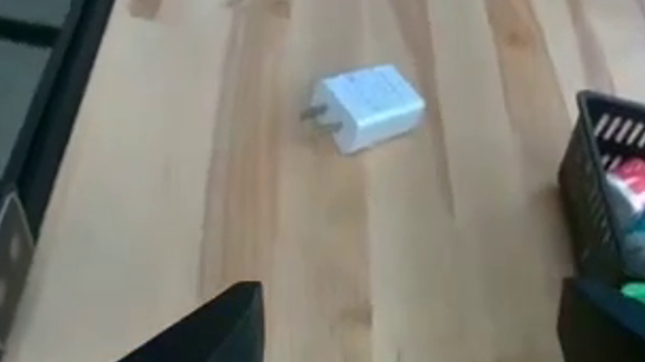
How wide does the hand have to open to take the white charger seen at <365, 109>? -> 5.4 centimeters.
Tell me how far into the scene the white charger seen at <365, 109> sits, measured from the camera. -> 34.8 centimeters.
